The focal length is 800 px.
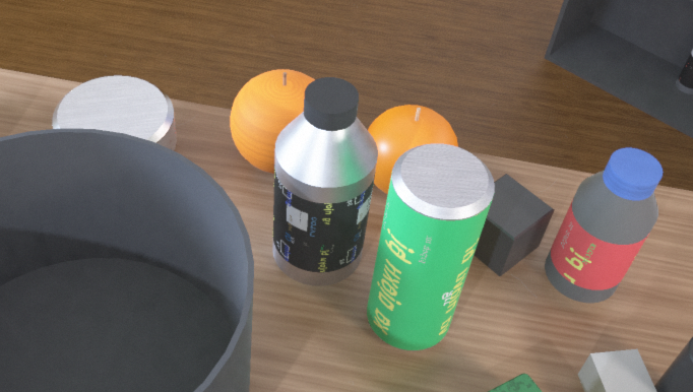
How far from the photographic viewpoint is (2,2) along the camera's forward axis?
73.54 inches

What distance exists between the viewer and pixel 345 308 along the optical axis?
20.19 inches

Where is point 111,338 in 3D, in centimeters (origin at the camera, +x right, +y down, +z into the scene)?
(-14.2, 8.6, 47.9)

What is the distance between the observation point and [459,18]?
6.453 feet

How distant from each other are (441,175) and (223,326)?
0.174 m

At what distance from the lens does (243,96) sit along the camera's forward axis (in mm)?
550

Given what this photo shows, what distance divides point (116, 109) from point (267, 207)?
129 millimetres

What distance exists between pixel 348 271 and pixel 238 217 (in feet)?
0.445

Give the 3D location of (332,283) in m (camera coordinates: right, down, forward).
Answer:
(-0.009, 0.058, 0.524)

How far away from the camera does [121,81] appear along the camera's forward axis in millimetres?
586

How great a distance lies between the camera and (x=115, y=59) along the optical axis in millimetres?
1765

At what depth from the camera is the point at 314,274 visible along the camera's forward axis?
0.513 meters

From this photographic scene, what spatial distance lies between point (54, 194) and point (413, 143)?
0.229m

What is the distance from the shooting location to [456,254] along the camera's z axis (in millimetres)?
422

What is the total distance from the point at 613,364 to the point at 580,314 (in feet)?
0.185

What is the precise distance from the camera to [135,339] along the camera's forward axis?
0.480m

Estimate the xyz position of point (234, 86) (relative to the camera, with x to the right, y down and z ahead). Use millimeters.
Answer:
(-244, -237, 1737)
